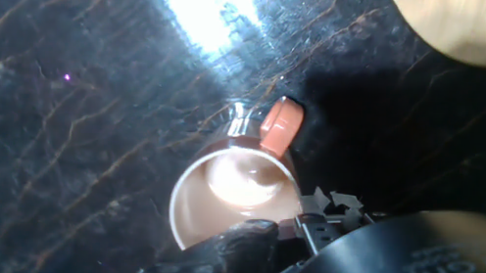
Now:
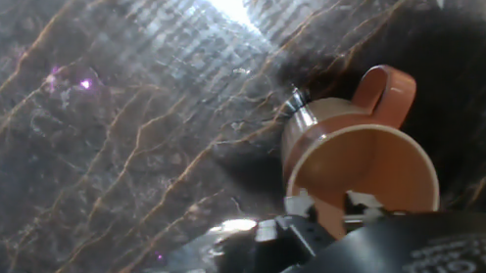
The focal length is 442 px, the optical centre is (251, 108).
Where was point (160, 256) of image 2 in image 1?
[79, 244]
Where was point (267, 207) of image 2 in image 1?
hidden
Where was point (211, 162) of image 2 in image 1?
[135, 163]
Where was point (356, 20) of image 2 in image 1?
[280, 52]
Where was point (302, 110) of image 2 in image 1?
[222, 126]
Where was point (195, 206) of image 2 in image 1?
[116, 203]
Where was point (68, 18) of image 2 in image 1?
[21, 13]
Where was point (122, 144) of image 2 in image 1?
[56, 135]
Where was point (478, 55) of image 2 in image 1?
[388, 99]
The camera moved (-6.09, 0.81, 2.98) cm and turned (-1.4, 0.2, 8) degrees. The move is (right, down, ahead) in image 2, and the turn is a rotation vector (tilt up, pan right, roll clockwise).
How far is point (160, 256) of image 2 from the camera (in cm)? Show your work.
In image 1: (79, 244)
Lens distortion: small
Without the rotation = (79, 244) rotated by (1.4, -0.2, -8) degrees = (98, 255)
Shift in x = 98 - 160 = -62 px
Pixels from centre = 98 - 251 = -153 px
Depth = (focal length · move right - pixels from centre · move ahead) / shift = (442 · (-6.09) - (-153) · 2.98) / (-62) = (-2691.78 - (-455.94)) / (-62) = -2235.84 / (-62) = 36.1 cm
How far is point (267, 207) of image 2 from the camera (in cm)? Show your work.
In image 1: hidden, so can't triangulate
Depth ≈ 35.2 cm
